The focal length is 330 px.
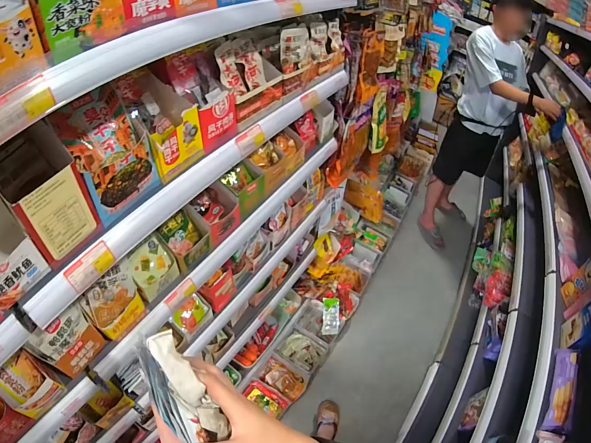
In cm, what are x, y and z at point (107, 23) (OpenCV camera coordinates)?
(-17.9, -20.9, 24.8)

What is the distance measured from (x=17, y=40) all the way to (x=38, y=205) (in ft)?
0.587

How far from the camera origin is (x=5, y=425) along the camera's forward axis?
0.277m

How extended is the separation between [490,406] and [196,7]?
3.671 feet

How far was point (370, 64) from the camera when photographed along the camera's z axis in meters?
0.991

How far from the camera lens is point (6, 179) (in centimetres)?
31.9

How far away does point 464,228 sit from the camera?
2.079m

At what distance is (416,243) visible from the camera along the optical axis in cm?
190.7

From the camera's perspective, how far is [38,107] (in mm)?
210

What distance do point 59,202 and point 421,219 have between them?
202.8cm

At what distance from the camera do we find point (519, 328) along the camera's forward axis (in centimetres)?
87.2

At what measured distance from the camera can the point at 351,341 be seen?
1.464 meters

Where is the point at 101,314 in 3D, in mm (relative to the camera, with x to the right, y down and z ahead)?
(-327, 158, 470)

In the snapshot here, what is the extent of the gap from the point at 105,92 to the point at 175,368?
354 mm

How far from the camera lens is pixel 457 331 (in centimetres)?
146.8

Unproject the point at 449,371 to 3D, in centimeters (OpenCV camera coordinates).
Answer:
(79.3, 71.3, 136.9)
